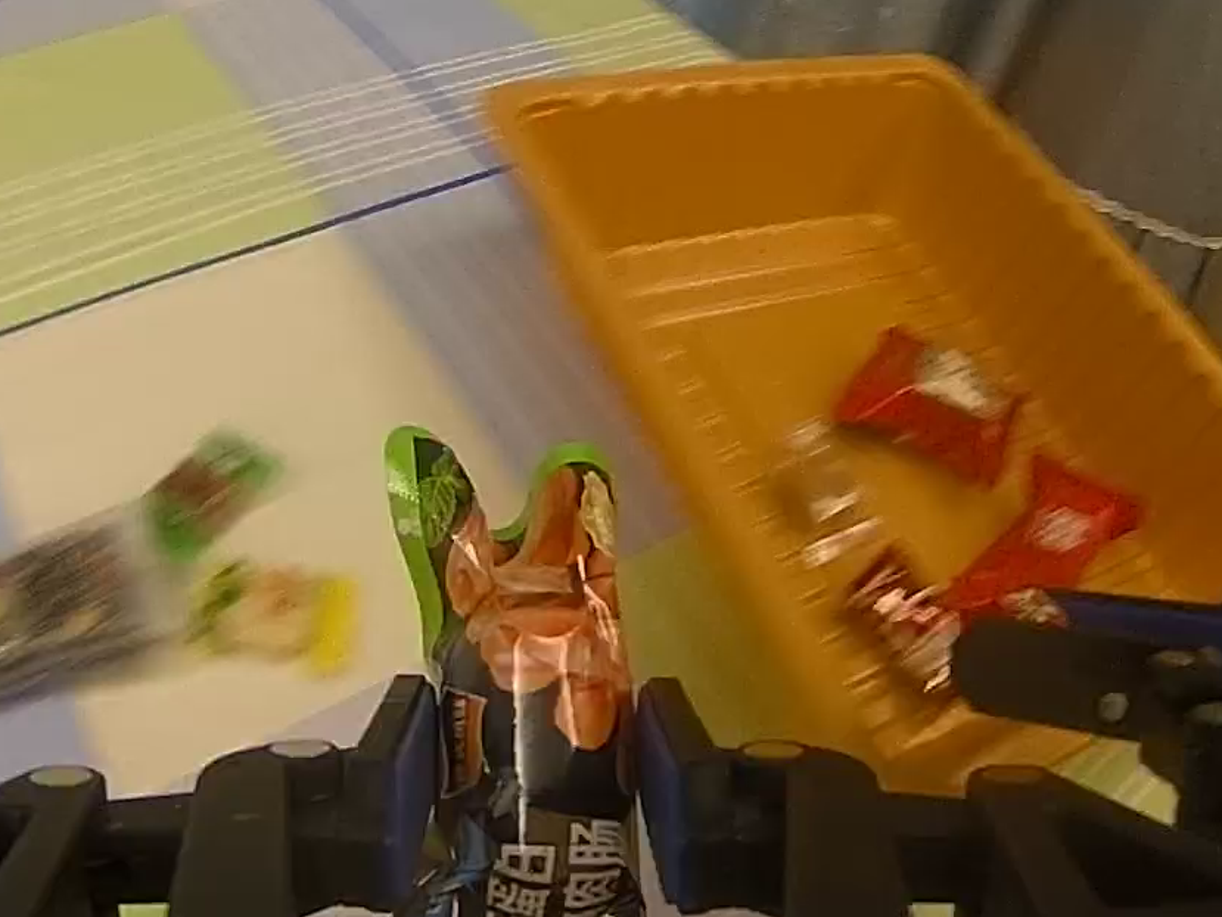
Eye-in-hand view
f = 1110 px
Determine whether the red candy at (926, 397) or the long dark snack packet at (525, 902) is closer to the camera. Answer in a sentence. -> Between the red candy at (926, 397) and the long dark snack packet at (525, 902), the one more in the foreground is the long dark snack packet.
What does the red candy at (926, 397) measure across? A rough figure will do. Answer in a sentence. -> The breadth of the red candy at (926, 397) is about 4 centimetres.
